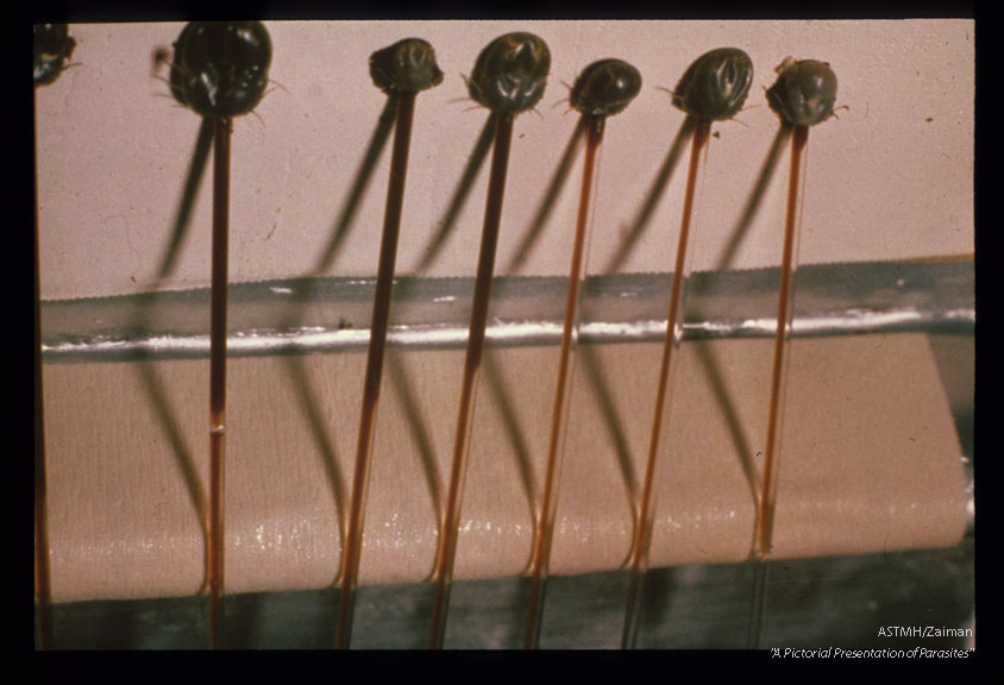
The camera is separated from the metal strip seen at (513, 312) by 4.3 inches.
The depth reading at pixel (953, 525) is 4.3 inches.
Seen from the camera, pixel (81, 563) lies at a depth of 3.9 inches.
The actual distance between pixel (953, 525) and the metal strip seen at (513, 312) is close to 1.7 inches.
